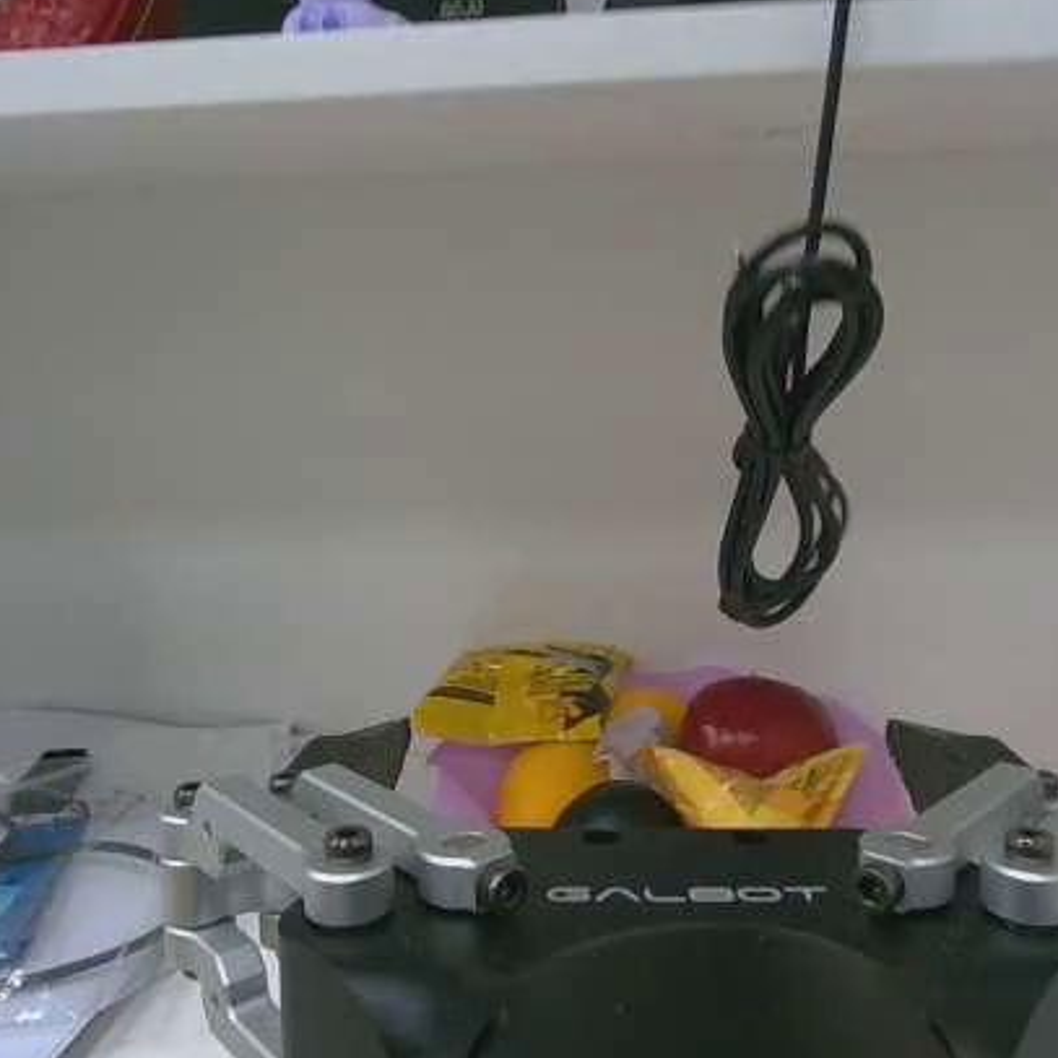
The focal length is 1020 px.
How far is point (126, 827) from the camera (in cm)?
48.0
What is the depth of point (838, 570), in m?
0.55
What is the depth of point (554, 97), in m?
0.31
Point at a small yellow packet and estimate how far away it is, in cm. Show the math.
Location: (713, 796)
Edges: (658, 787), (851, 787)
Apparent span = 851 - 658 = 193 px
Real span: about 8.0 cm
Distance from the camera = focal length * real span / apparent span = 1020 * 8.0 / 193 = 42.3 cm
